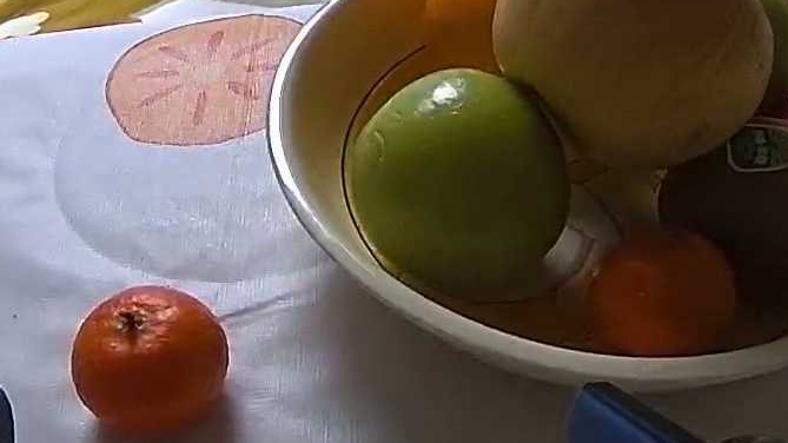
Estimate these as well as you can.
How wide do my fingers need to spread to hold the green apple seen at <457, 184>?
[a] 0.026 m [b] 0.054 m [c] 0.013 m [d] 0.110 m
[b]
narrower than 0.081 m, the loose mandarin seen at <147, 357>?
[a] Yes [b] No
[a]
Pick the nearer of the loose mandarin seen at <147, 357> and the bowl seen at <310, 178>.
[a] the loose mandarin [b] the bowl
[a]
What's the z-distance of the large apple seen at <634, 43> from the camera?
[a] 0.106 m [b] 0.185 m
[b]
